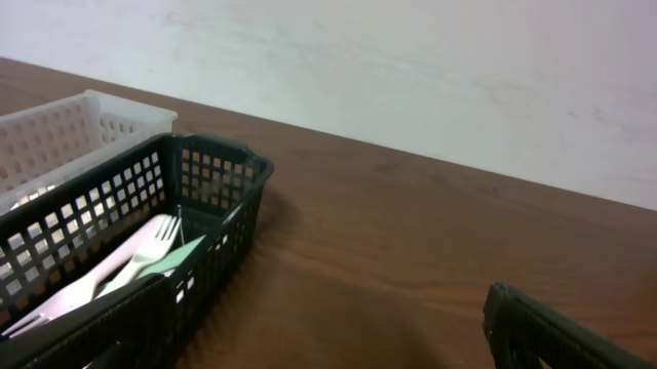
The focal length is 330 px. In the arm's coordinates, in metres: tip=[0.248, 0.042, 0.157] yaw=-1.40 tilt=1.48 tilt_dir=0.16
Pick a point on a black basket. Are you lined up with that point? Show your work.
Black basket: at (134, 195)
Where the gripper would land if it went straight down: below the picture
Gap right in the picture ≈ -0.173 m
Gap up in the picture ≈ 0.206 m
Picture right, in the arm's axes = (cos(yaw), sin(yaw)) = (cos(-1.40), sin(-1.40)) = (0.170, -0.985)
Picture up, in the arm's axes = (-sin(yaw), cos(yaw)) = (0.985, 0.170)
Move = gap right × picture right + gap up × picture up = -0.173 × (0.170, -0.985) + 0.206 × (0.985, 0.170) = (0.173, 0.205) m
New position = tip + move = (0.248, 0.042) + (0.173, 0.205) = (0.421, 0.247) m
Length of the move = √(0.173² + 0.205²) = 0.268 m
Lined up (within 0.02 m)? 0.268 ≥ 0.02, so no
